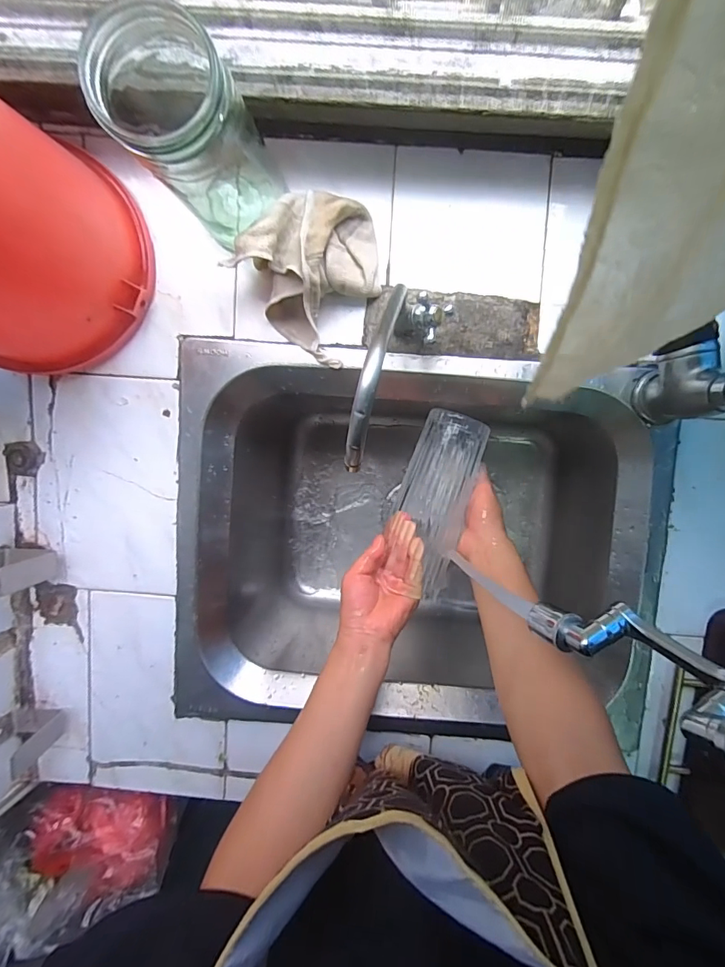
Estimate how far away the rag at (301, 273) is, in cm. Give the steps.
Edge pixels: (356, 200), (279, 334)
True size ≈ 14.3 cm
Size in the image = √((356 − 279)² + (334 − 200)²) = 155 px
Focal length ≈ 440 px
Distance from the camera = focal length × true size ÷ size in the image = 440 × 14.3 ÷ 155 = 40.6 cm
